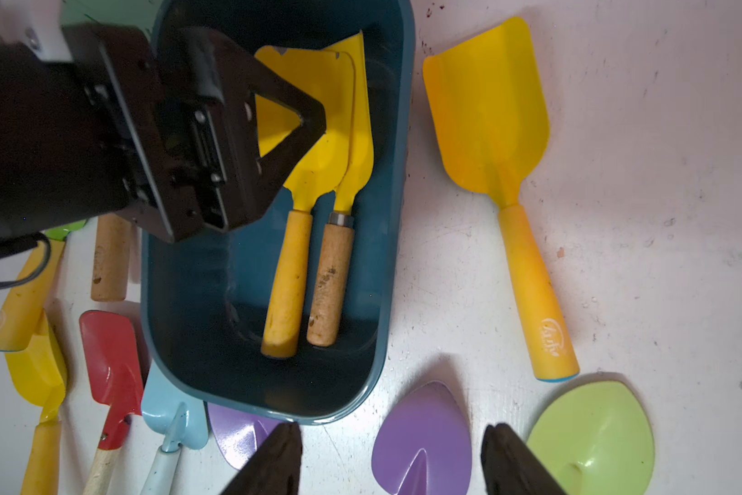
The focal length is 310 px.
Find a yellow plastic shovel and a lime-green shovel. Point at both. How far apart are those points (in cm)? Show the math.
Yellow plastic shovel: pixel (484, 92), depth ≈ 20.2 cm
Lime-green shovel: pixel (591, 440), depth ≈ 20.5 cm
Gap across the image ≈ 22.7 cm
Depth gap = 20.5 - 20.2 = 0.3 cm
Total distance = sqrt(gap across the image^2 + depth gap^2) = sqrt(22.7^2 + 0.3^2) = 22.7 cm
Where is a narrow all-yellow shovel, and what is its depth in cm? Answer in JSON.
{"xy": [38, 371], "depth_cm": 29.9}
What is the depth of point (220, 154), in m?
0.132
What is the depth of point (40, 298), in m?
0.285
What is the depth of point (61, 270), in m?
0.297
